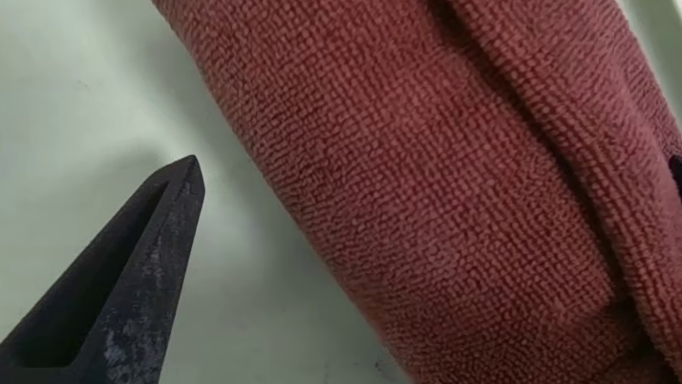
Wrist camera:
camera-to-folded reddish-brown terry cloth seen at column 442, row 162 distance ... 10.2 cm
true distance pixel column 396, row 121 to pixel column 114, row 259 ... 4.9 cm
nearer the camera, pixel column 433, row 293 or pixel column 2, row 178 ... pixel column 433, row 293
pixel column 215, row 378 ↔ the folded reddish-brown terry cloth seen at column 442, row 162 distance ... 7.9 cm
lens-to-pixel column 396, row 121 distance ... 10.2 cm
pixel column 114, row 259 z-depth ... 9.4 cm
